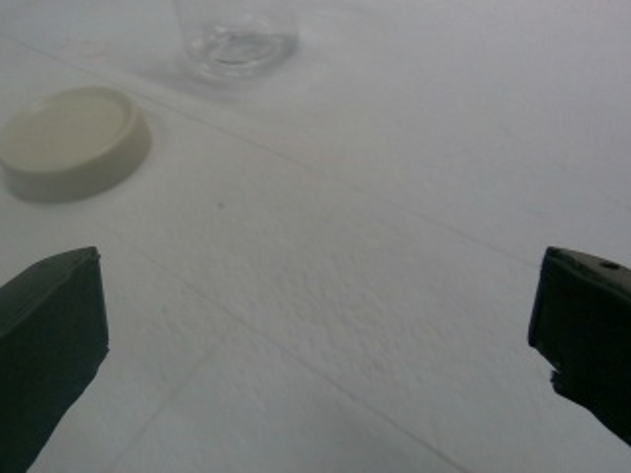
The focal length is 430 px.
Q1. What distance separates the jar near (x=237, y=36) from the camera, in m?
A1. 0.336 m

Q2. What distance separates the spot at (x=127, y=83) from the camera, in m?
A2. 0.296 m

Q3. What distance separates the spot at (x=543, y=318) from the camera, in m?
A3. 0.088 m

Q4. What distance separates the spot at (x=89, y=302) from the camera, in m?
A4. 0.076 m

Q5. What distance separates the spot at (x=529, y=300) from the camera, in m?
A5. 0.185 m

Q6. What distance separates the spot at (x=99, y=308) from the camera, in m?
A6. 0.078 m

